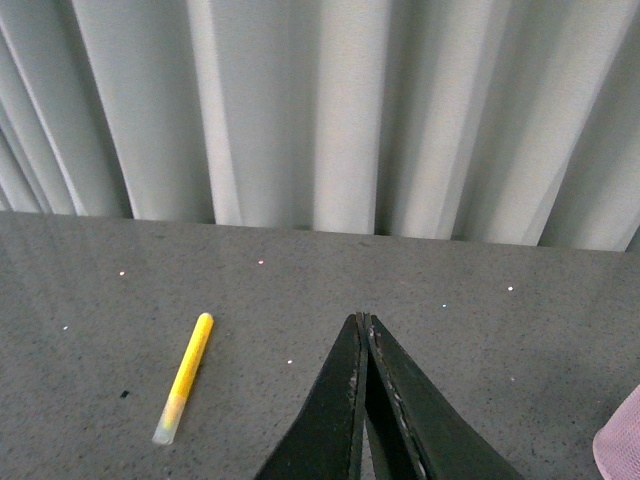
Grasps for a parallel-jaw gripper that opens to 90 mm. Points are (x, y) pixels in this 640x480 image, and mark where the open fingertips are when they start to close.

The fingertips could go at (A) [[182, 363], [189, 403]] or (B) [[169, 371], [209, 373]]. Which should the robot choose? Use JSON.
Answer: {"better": "B", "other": "too_narrow"}

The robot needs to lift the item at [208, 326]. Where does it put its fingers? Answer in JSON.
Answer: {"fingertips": [[171, 369], [209, 372]]}

